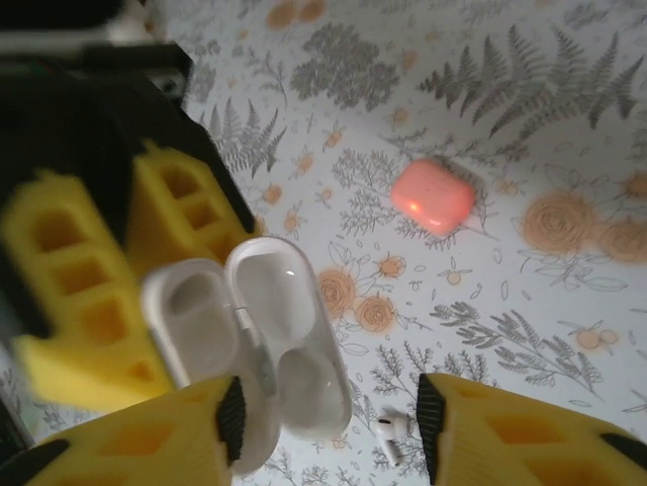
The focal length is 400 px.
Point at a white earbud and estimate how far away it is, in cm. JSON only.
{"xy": [389, 427], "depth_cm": 26.7}
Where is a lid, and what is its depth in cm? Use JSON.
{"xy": [250, 319], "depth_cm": 10.4}
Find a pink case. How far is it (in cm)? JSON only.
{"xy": [428, 192], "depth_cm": 29.0}
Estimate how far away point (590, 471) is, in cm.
5.7
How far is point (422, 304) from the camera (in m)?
0.292
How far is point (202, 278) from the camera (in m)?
0.101
